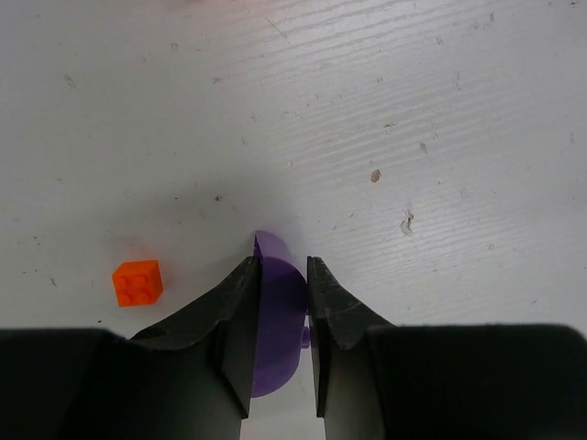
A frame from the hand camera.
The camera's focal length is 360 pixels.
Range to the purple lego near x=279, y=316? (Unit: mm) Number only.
139
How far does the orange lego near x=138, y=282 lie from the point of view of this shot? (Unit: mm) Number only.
150
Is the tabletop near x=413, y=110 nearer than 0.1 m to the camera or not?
Nope
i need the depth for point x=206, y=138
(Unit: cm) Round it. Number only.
15
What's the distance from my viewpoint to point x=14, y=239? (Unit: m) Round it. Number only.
0.15
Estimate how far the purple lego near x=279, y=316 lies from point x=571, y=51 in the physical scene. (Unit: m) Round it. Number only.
0.17
